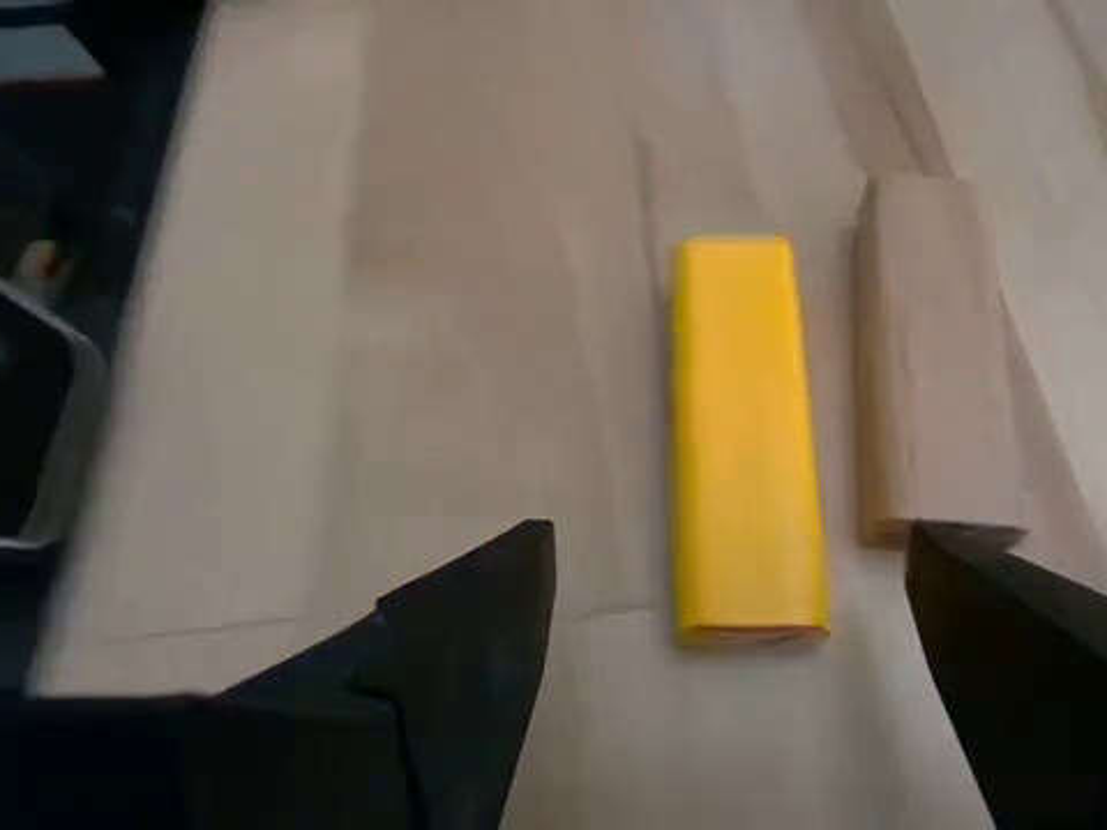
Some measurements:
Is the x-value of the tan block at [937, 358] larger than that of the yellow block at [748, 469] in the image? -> yes
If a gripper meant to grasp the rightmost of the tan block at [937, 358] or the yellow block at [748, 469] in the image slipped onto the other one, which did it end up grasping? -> the yellow block
